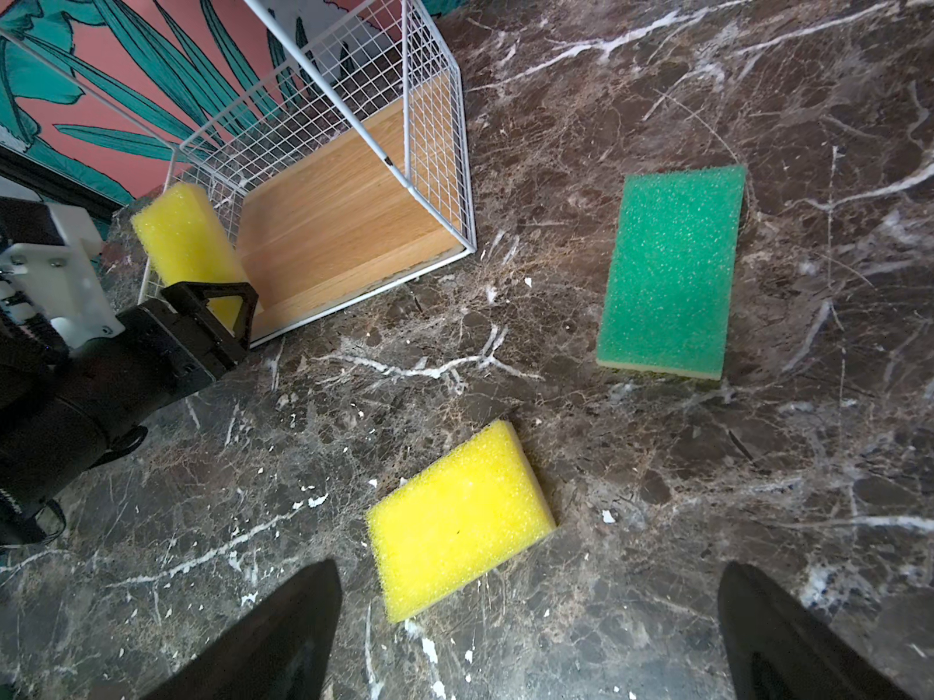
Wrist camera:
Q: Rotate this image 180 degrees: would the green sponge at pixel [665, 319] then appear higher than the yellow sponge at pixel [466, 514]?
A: no
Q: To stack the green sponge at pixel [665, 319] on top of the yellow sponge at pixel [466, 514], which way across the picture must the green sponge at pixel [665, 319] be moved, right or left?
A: left
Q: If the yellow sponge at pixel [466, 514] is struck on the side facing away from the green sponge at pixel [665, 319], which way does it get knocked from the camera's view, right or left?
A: right
